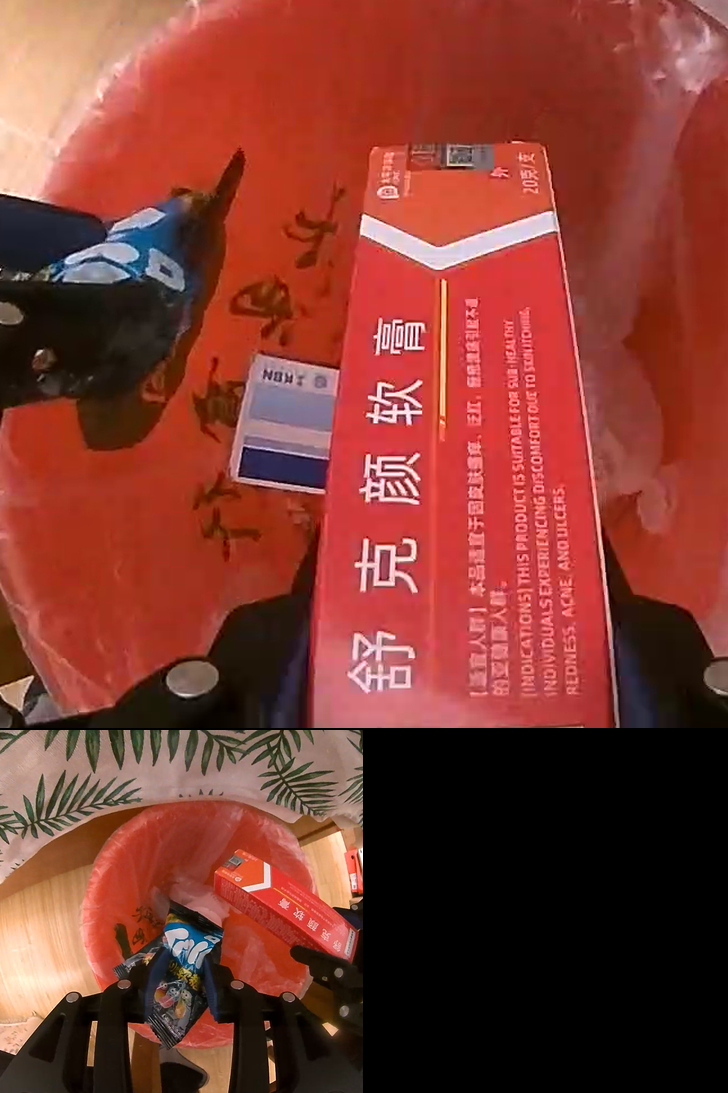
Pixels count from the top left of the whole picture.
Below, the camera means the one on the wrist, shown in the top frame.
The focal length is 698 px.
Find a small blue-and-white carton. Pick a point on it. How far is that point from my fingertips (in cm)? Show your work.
Where the fingertips would meet: pixel (454, 572), depth ≈ 12.9 cm
Small blue-and-white carton: pixel (284, 437), depth ≈ 34.8 cm
Ahead = object depth - fingertip depth = 34.8 - 12.9 = 21.9 cm
Right of the fingertips ≈ -8.4 cm
Down from the fingertips ≈ -0.7 cm
Distance = sqrt(ahead^2 + right^2 + down^2) = sqrt(21.9^2 + (-8.4)^2 + (-0.7)^2) = 23.5 cm
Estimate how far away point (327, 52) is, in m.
0.230
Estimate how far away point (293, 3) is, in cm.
20.6
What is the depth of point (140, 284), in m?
0.138
